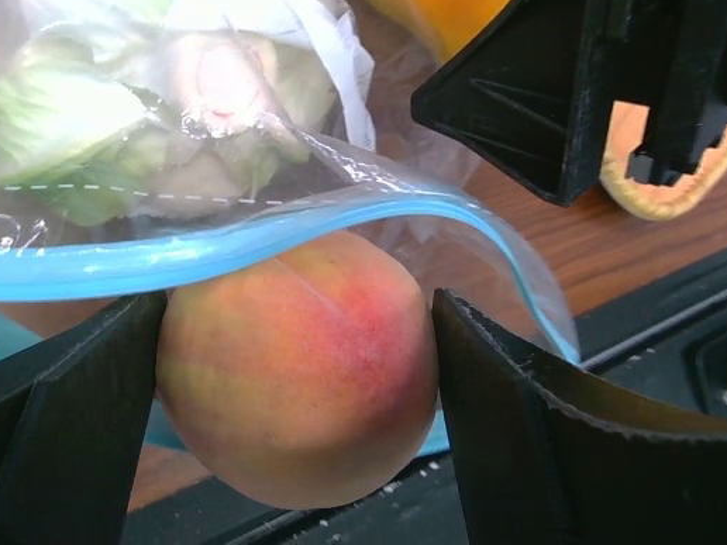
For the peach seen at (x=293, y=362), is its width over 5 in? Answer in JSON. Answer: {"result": false}
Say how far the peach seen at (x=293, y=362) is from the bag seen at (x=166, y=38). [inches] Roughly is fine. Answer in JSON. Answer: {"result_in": 3}
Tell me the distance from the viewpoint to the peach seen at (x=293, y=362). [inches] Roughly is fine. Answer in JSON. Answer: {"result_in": 4}
